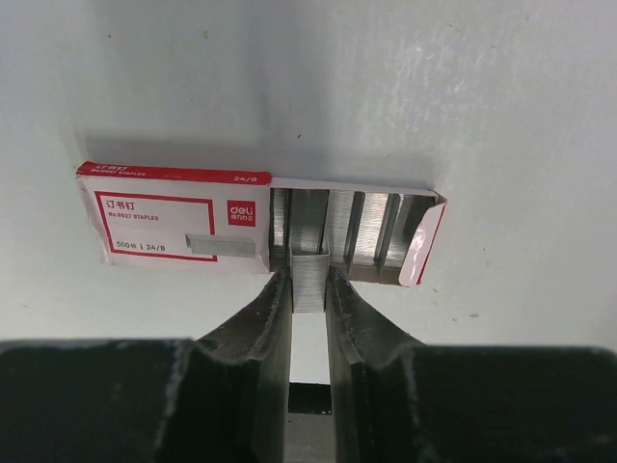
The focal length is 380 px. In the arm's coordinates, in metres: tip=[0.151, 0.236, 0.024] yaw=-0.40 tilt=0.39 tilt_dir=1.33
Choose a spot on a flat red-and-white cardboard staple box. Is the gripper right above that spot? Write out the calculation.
Flat red-and-white cardboard staple box: at (173, 217)
Going straight down, the gripper lands at: (309, 276)
Offset right in the image: about -0.048 m
Offset up in the image: about 0.027 m
Image right, in the arm's axes = (cos(yaw), sin(yaw)) = (cos(-0.40), sin(-0.40)) = (0.921, -0.389)
Image up, in the arm's axes = (-sin(yaw), cos(yaw)) = (0.389, 0.921)
Move = offset right * image right + offset up * image up = -0.048 * (0.921, -0.389) + 0.027 * (0.389, 0.921) = (-0.034, 0.044) m
New position = tip + move = (0.151, 0.236) + (-0.034, 0.044) = (0.117, 0.280) m
Length of the move = sqrt((-0.034)^2 + 0.044^2) = 0.056 m
Lined up (within 0.02 m)? 0.056 >= 0.02, so no
